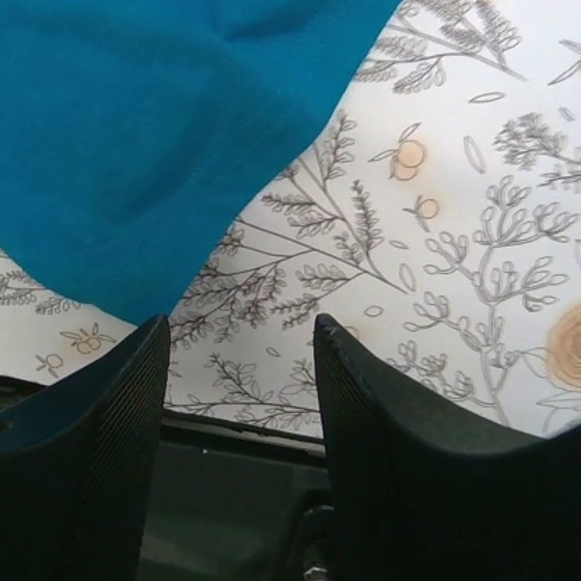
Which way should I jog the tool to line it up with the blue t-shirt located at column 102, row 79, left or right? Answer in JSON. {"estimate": "left"}
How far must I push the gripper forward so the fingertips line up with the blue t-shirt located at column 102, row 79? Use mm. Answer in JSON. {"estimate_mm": 68}
